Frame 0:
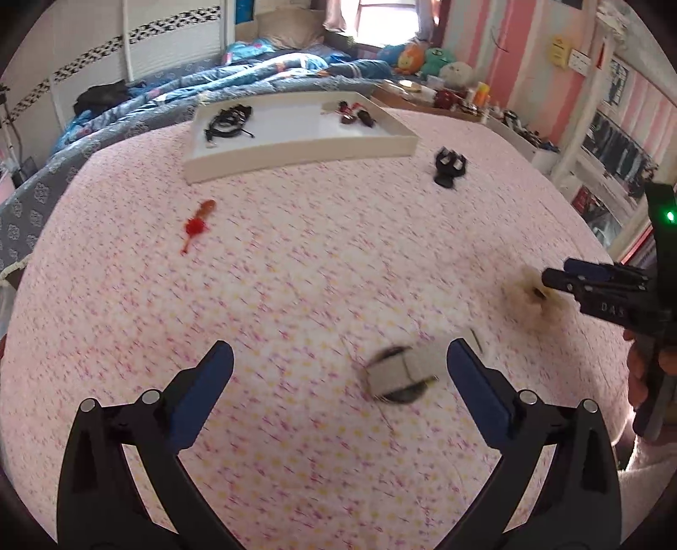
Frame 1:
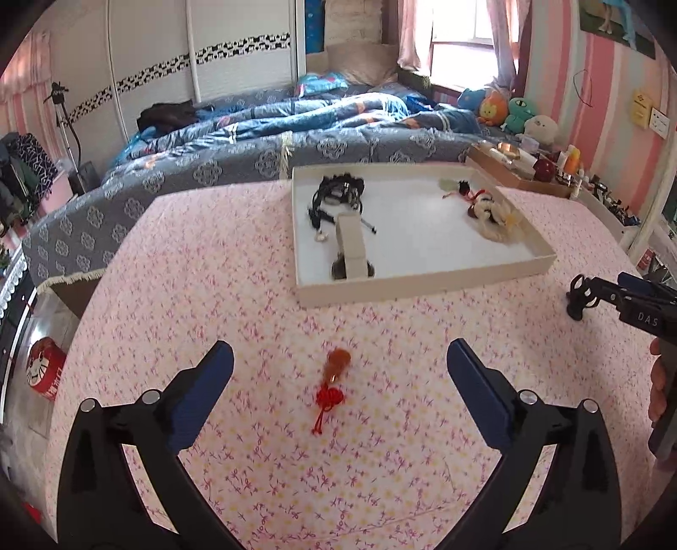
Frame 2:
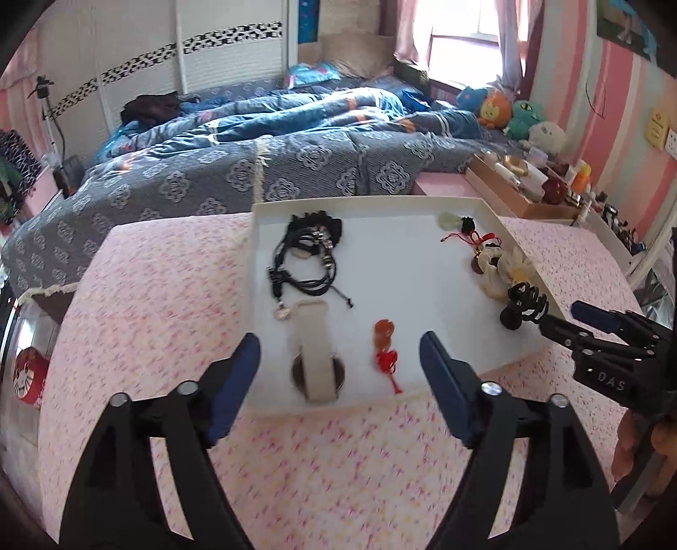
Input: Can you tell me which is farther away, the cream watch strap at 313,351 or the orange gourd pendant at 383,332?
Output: orange gourd pendant
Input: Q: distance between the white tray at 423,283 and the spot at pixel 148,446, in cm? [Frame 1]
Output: 23.7
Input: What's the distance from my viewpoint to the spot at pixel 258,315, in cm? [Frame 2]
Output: 23.6
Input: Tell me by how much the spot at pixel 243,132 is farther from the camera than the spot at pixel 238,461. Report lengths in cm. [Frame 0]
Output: 24.2
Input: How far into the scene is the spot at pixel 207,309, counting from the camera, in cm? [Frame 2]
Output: 23.7
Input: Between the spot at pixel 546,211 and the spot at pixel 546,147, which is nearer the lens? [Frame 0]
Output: spot at pixel 546,211
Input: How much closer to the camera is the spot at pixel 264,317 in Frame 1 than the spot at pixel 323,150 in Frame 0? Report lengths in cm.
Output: 7.6
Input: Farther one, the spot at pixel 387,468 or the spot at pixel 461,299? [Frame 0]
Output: spot at pixel 461,299
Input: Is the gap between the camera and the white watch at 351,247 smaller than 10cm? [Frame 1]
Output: no
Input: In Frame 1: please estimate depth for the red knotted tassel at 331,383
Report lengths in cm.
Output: 19.1
